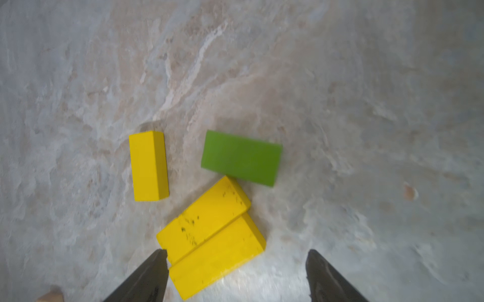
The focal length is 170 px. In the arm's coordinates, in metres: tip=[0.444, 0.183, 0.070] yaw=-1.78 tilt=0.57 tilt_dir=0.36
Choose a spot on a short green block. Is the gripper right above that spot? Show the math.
Short green block: at (246, 158)
Where the gripper would land: (251, 230)
Offset right in the image ≈ -0.005 m
Offset up in the image ≈ 0.052 m
Image right, in the arm's axes = (cos(yaw), sin(yaw)) = (cos(-1.78), sin(-1.78)) = (-0.208, -0.978)
Image up, in the arm's axes = (-sin(yaw), cos(yaw)) = (0.978, -0.208)
Move = offset right * image right + offset up * image up = -0.005 * (-0.208, -0.978) + 0.052 * (0.978, -0.208) = (0.052, -0.006) m
New position = tip + move = (0.444, 0.183) + (0.052, -0.006) = (0.496, 0.177) m
Length of the move = sqrt(0.052^2 + (-0.006)^2) = 0.052 m
Lined up (within 0.02 m)? 0.052 >= 0.02, so no
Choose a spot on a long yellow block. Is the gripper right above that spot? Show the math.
Long yellow block: at (237, 243)
Where the gripper would land: (251, 230)
Offset right in the image ≈ -0.011 m
Offset up in the image ≈ -0.011 m
Image right, in the arm's axes = (cos(yaw), sin(yaw)) = (cos(-1.78), sin(-1.78)) = (-0.208, -0.978)
Image up, in the arm's axes = (-sin(yaw), cos(yaw)) = (0.978, -0.208)
Move = offset right * image right + offset up * image up = -0.011 * (-0.208, -0.978) + (-0.011) * (0.978, -0.208) = (-0.008, 0.013) m
New position = tip + move = (0.444, 0.183) + (-0.008, 0.013) = (0.436, 0.196) m
Length of the move = sqrt((-0.008)^2 + 0.013^2) = 0.015 m
Lined up (within 0.02 m)? 0.015 < 0.02, so yes
